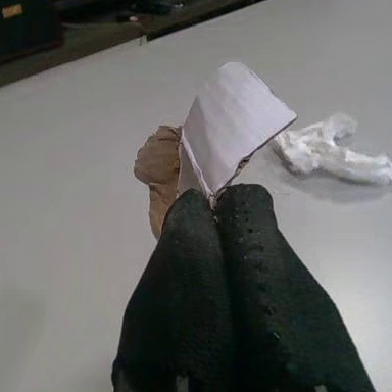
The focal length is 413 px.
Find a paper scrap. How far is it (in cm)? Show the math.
Location: (229, 125)
Edge pixels: (179, 172), (266, 84)
Size in pixels = sqrt((266 - 179)**2 + (172 - 84)**2) = 124 px
Physical size ~ 3.6 cm
Depth = focal length * physical size / size in pixels = 413 * 3.6 / 124 = 12.0 cm
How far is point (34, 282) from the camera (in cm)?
26.6
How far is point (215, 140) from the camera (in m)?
0.11
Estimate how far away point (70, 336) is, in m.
0.23
